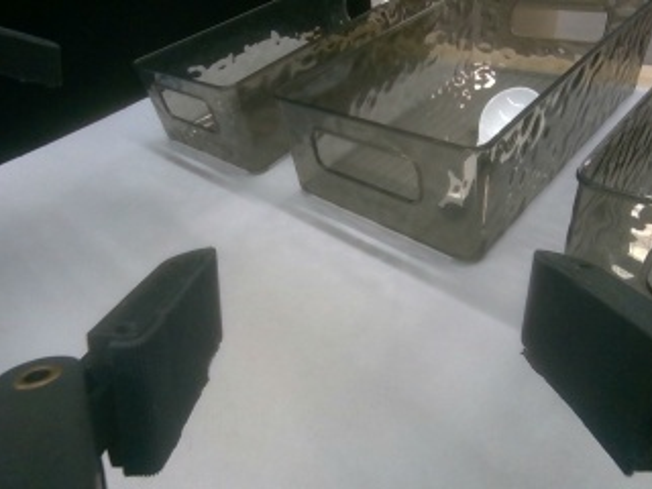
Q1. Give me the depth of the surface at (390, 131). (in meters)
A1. 0.229 m.

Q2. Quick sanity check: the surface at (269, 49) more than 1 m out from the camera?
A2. Nope.

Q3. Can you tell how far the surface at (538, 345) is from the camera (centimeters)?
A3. 9.1 cm.

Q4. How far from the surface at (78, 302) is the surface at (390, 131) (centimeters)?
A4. 22.5 cm.

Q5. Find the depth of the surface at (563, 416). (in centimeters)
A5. 18.1 cm.

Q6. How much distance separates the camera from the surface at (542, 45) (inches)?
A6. 15.8 in.

